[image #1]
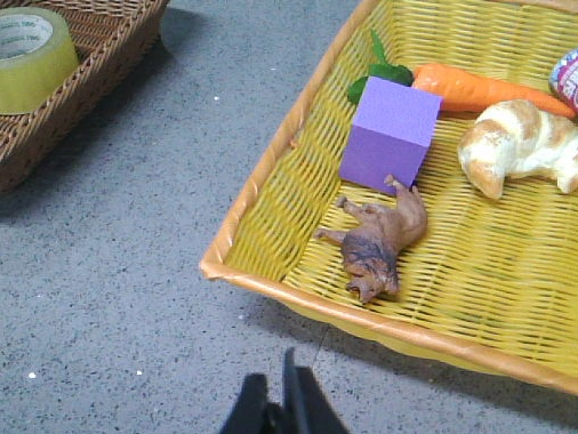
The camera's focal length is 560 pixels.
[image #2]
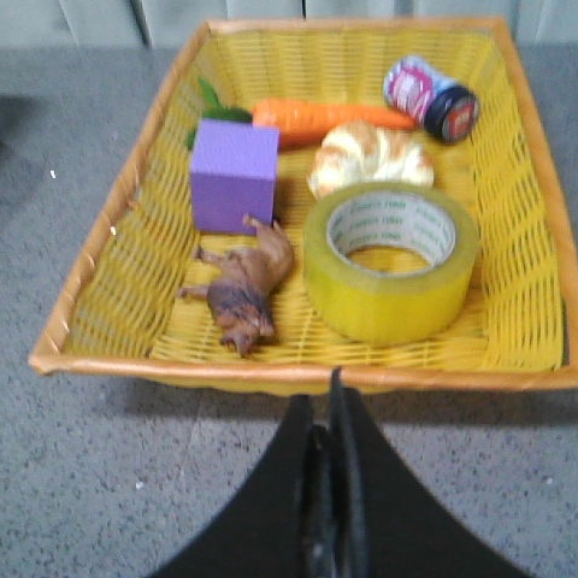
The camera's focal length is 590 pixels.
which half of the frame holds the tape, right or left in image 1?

left

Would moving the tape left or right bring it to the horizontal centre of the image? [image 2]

left

